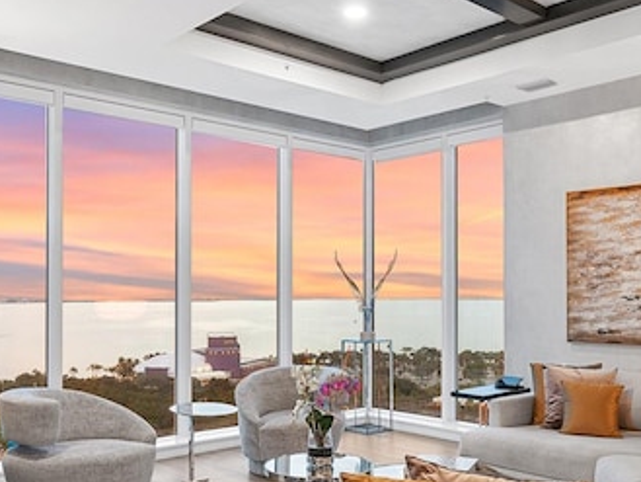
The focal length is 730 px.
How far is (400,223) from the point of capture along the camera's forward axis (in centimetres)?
733

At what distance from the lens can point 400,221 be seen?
24.1ft

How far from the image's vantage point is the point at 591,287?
5445mm

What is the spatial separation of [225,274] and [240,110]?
145cm

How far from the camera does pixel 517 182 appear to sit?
6098mm

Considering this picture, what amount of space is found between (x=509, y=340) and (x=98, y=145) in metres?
3.70

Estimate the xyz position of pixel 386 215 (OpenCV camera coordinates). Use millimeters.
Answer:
(690, -253, 7455)

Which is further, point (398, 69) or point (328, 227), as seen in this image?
point (328, 227)

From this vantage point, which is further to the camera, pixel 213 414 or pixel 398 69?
pixel 398 69

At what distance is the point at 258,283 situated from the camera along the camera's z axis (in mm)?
6717

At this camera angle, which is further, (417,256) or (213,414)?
(417,256)

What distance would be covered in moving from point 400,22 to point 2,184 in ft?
10.2

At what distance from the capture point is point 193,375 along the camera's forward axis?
611 cm

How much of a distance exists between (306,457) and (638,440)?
6.57 ft

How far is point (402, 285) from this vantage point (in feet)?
23.8

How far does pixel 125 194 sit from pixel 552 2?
11.5 feet

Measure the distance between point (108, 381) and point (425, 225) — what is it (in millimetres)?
3262

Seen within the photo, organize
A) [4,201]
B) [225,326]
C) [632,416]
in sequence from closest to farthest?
1. [632,416]
2. [4,201]
3. [225,326]

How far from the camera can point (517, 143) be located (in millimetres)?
6110

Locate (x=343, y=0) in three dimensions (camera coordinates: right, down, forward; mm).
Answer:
(162, -1557, 4841)

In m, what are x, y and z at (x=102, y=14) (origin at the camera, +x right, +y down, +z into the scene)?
(-1.26, -1.31, 4.41)

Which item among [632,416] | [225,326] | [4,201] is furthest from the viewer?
[225,326]

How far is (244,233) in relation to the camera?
6.64 meters
